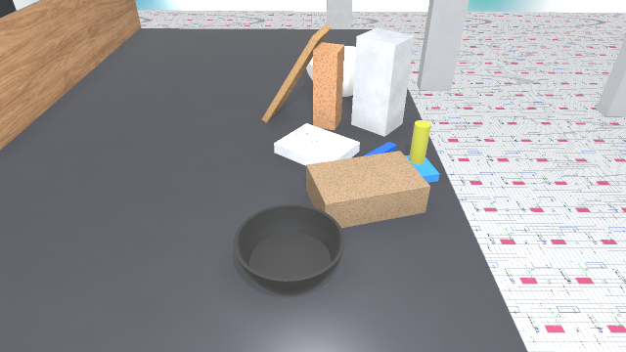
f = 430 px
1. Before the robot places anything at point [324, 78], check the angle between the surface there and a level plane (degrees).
90
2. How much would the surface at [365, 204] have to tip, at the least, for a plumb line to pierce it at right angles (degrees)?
90
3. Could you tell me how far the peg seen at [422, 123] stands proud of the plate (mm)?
66
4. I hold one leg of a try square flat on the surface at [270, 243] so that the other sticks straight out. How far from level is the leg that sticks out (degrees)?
89
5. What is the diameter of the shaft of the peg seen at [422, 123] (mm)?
24
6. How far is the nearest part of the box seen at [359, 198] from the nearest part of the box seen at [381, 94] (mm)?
124
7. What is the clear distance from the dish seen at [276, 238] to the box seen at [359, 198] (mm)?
10
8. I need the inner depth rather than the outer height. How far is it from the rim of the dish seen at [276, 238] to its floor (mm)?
34
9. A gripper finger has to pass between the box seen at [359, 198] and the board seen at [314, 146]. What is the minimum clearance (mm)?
30
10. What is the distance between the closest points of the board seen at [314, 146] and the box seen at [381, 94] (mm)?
72
